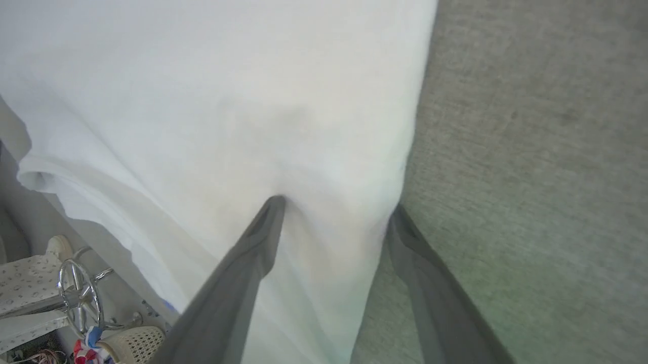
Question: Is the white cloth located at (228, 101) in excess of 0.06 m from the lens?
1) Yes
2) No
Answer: 1)

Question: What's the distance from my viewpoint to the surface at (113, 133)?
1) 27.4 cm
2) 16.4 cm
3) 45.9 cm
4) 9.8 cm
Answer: 2)

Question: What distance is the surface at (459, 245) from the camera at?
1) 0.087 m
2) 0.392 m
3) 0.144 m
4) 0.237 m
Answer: 1)

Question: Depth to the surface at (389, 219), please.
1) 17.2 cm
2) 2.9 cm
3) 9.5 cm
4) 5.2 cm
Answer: 3)

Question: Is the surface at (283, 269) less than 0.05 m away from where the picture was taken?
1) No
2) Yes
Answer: 1)

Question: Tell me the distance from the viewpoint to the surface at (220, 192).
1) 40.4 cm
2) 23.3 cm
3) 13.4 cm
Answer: 3)

